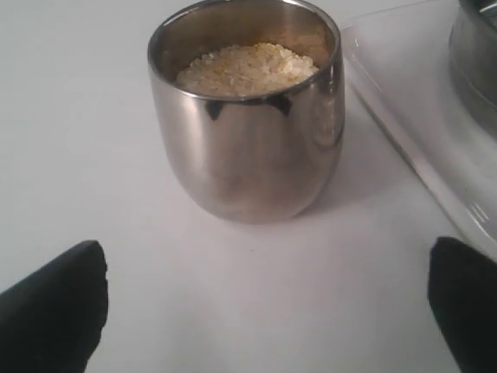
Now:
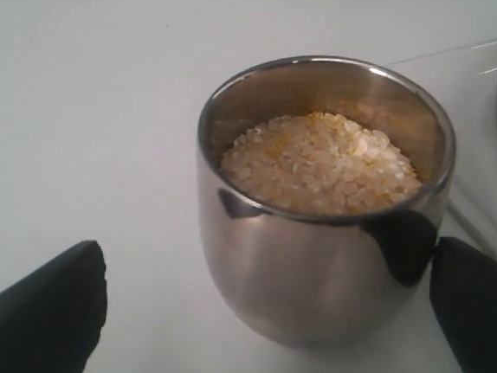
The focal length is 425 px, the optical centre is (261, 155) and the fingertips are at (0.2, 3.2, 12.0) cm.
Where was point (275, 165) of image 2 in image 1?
[218, 79]
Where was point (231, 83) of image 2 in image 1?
[179, 15]
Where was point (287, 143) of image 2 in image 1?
[230, 64]
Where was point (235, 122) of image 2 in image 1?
[193, 49]
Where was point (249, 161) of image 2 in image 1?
[198, 77]
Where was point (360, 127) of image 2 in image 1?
[293, 54]
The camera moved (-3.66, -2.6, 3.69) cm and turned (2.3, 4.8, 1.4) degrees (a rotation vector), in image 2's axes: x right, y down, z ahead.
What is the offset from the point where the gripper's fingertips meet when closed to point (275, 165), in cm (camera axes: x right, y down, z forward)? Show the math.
In image 1: (218, 79)
Lens distortion: small
Without the rotation = (218, 79) rotated by (-2.3, -4.8, -1.4) degrees = (180, 97)
Shift in x = 180 - 275 = -95 px
Pixels from centre = 180 - 261 = -81 px
Depth = (focal length * move right - pixels from centre * move ahead) / shift = (425 * (-3.66) - (-81) * 3.69) / (-95) = (-1555.5 - (-298.89)) / (-95) = -1256.61 / (-95) = 13.2 cm
Right of the camera = (x - centre x) * depth / focal length = (275 - 261) * 13.2 / 425 = 0.4 cm
Down from the camera = (y - centre y) * depth / focal length = (165 - 155) * 13.2 / 425 = 0.3 cm
From the fingertips = (right, down, depth) - fingertips = (0.4, 0.3, 13.2) - (0.2, 3.2, 12.0) = (0.2, -2.9, 1.2) cm
Would the fingertips close on that exact spot? no
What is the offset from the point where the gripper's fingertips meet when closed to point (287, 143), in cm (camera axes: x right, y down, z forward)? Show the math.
In image 1: (230, 64)
Lens distortion: small
Without the rotation = (230, 64) rotated by (-2.3, -4.8, -1.4) degrees = (192, 82)
Shift in x = 192 - 287 = -95 px
Pixels from centre = 192 - 261 = -69 px
Depth = (focal length * move right - pixels from centre * move ahead) / shift = (425 * (-3.66) - (-69) * 3.69) / (-95) = (-1555.5 - (-254.61)) / (-95) = -1300.89 / (-95) = 13.7 cm
Right of the camera = (x - centre x) * depth / focal length = (287 - 261) * 13.7 / 425 = 0.8 cm
Down from the camera = (y - centre y) * depth / focal length = (143 - 155) * 13.7 / 425 = -0.4 cm
From the fingertips = (right, down, depth) - fingertips = (0.8, -0.4, 13.7) - (0.2, 3.2, 12.0) = (0.6, -3.6, 1.7) cm
Would the fingertips close on that exact spot? no
